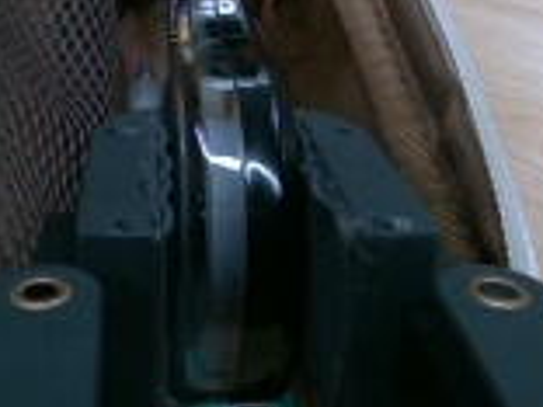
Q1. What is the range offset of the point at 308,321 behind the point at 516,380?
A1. 2.6 cm

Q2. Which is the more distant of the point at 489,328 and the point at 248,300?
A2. the point at 248,300

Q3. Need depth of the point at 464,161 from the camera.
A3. 9.2 cm

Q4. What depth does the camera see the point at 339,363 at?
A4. 8.0 cm

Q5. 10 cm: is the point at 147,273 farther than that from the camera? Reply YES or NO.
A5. NO

